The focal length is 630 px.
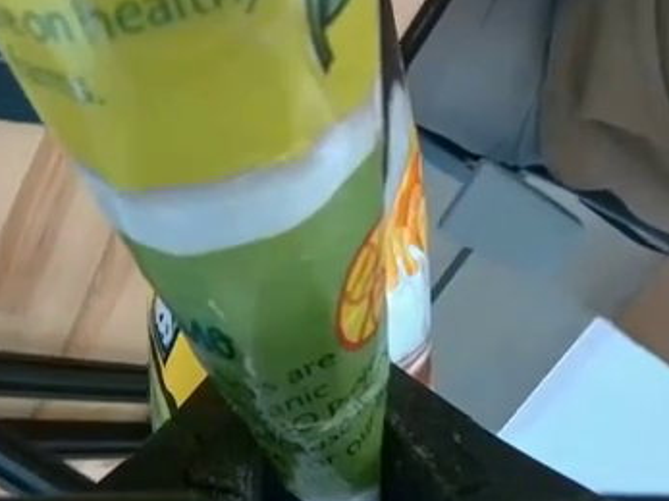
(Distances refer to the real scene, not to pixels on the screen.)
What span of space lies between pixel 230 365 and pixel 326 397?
1.1 cm

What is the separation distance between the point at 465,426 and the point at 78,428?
1.337ft

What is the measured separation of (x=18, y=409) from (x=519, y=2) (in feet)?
2.025

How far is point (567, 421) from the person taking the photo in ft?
10.877

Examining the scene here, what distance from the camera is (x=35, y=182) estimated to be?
1.024 ft

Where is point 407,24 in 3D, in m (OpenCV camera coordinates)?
(0.045, -0.146, 0.414)

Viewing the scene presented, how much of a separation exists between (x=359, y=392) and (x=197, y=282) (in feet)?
0.080

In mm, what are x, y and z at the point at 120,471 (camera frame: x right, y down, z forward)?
(-22, 22, 60)

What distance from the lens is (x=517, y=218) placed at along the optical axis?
87.1 cm

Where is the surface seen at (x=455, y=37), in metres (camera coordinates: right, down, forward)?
(0.126, -0.228, 0.696)

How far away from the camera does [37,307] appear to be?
0.356m

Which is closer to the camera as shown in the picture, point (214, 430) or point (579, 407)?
point (214, 430)

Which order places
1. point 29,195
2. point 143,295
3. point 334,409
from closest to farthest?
point 334,409
point 29,195
point 143,295

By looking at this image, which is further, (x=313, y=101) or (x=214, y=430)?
(x=214, y=430)

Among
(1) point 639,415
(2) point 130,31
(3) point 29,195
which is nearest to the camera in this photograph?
(2) point 130,31

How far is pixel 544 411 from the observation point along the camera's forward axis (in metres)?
3.347

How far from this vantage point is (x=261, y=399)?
0.215 feet

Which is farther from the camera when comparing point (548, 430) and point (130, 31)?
point (548, 430)

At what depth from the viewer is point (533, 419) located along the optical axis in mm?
3357

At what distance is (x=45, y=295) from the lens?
35.6cm

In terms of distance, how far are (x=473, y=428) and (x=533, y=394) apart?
3554 mm

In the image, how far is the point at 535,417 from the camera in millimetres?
3355

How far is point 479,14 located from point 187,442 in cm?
69.8
